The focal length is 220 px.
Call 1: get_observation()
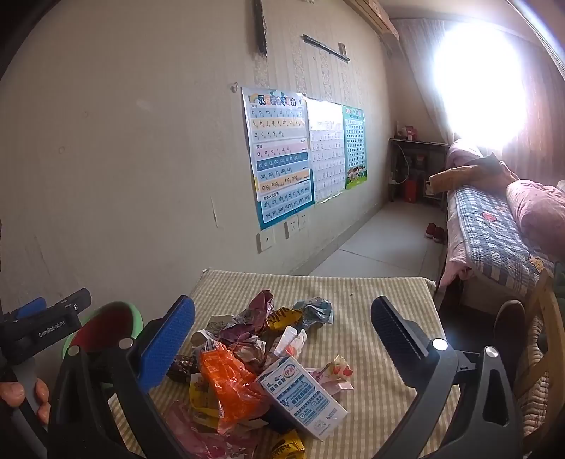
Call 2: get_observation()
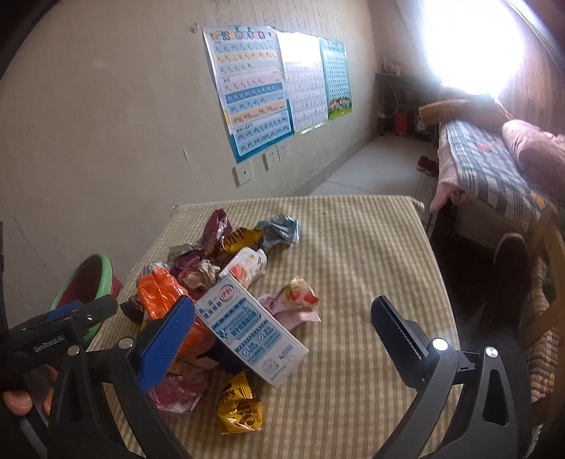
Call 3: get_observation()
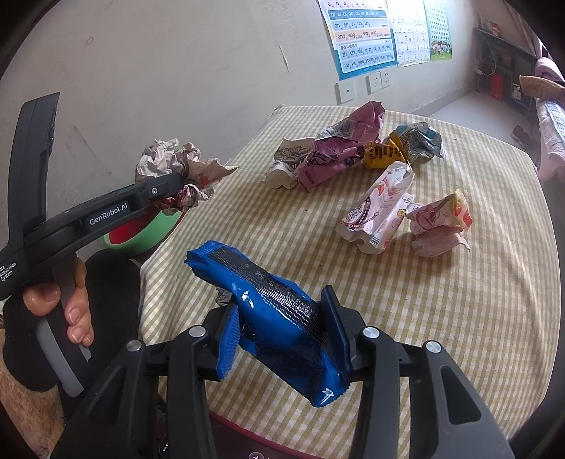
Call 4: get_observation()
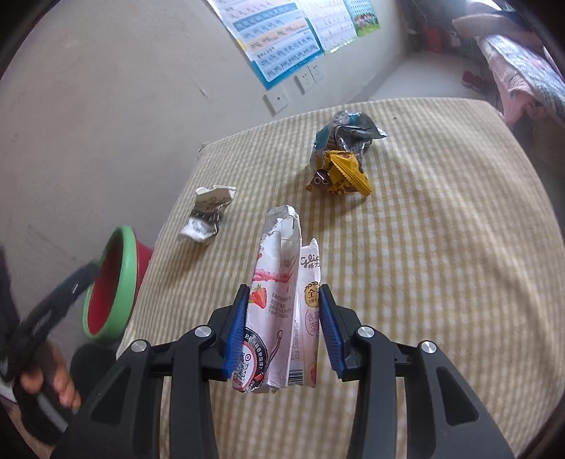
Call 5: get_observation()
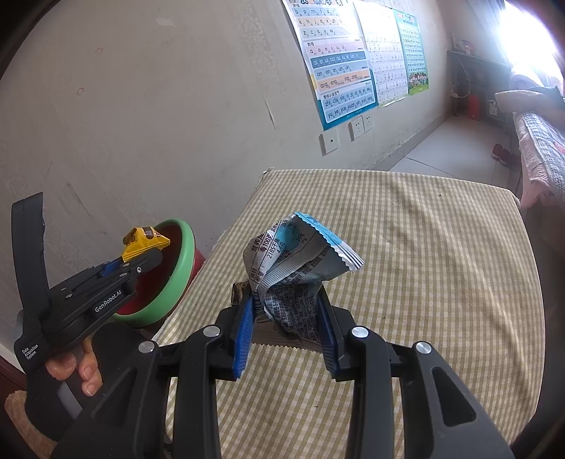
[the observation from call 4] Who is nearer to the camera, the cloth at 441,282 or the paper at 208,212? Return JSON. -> {"estimate": "cloth"}
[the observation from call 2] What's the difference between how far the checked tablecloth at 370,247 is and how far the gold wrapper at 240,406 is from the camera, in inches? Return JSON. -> {"estimate_in": 6.0}
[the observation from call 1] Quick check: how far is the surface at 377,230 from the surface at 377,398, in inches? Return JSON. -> {"estimate_in": 63.6}
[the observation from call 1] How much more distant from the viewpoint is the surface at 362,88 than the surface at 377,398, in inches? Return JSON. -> {"estimate_in": 44.2}
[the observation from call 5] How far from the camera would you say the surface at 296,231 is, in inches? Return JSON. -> {"estimate_in": 4.6}
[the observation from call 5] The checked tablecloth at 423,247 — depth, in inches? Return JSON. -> {"estimate_in": 9.8}
